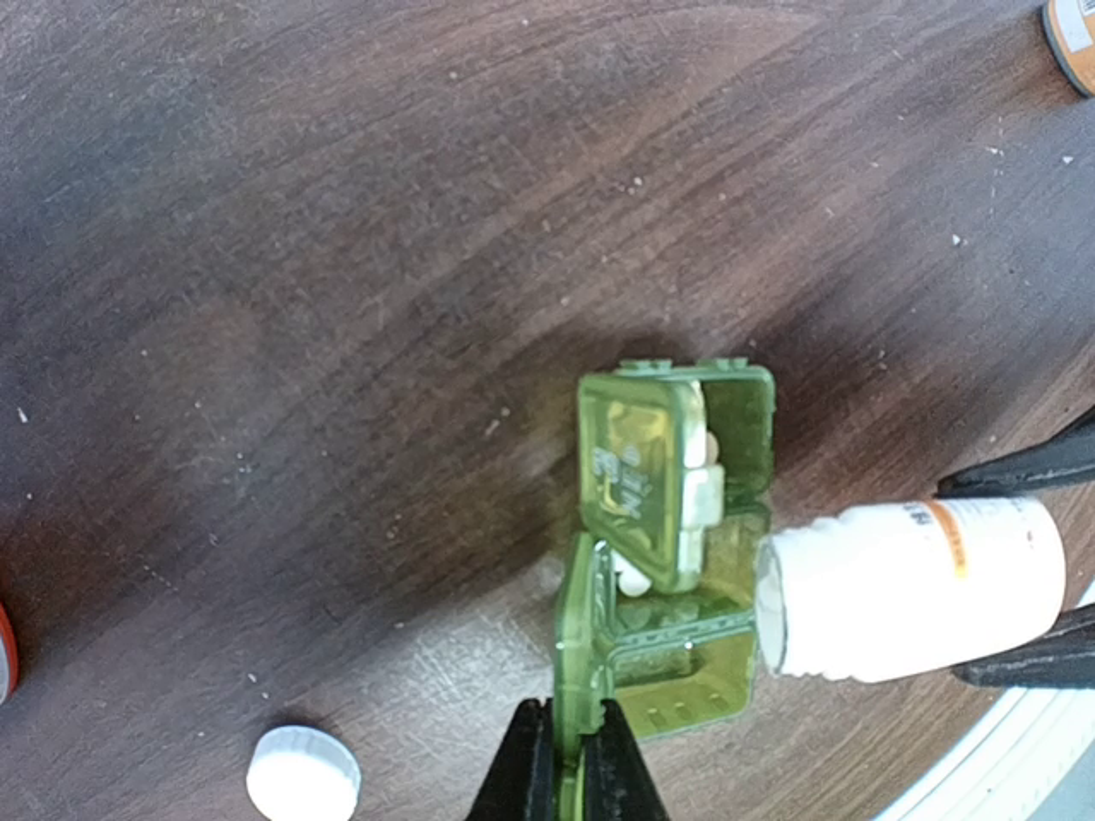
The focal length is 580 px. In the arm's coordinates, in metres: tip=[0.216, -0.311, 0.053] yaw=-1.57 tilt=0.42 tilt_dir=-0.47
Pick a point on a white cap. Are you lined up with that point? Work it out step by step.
White cap: at (301, 773)
Where the gripper would land: (533, 630)
Gap right in the picture ≈ -0.061 m
Gap up in the picture ≈ -0.035 m
Picture right, in the arm's axes = (cos(yaw), sin(yaw)) = (cos(-1.57), sin(-1.57)) = (0.001, -1.000)
Picture up, in the arm's axes = (-sin(yaw), cos(yaw)) = (1.000, 0.001)
Move = gap right × picture right + gap up × picture up = -0.061 × (0.001, -1.000) + (-0.035) × (1.000, 0.001) = (-0.035, 0.061) m
New position = tip + move = (0.216, -0.311) + (-0.035, 0.061) = (0.181, -0.250) m
Distance to move = √((-0.035)² + 0.061²) = 0.070 m
Lined up (within 0.02 m)? 0.070 ≥ 0.02, so no
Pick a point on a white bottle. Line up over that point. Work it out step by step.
White bottle: at (880, 590)
Where the gripper would land: (533, 630)
Gap right in the picture ≈ 0.046 m
Gap up in the picture ≈ 0.028 m
Picture right, in the arm's axes = (cos(yaw), sin(yaw)) = (cos(-1.57), sin(-1.57)) = (0.001, -1.000)
Picture up, in the arm's axes = (-sin(yaw), cos(yaw)) = (1.000, 0.001)
Move = gap right × picture right + gap up × picture up = 0.046 × (0.001, -1.000) + 0.028 × (1.000, 0.001) = (0.028, -0.046) m
New position = tip + move = (0.216, -0.311) + (0.028, -0.046) = (0.244, -0.357) m
Distance to move = √(0.028² + (-0.046)²) = 0.054 m
Already lined up (within 0.02 m)? 0.054 ≥ 0.02, so no
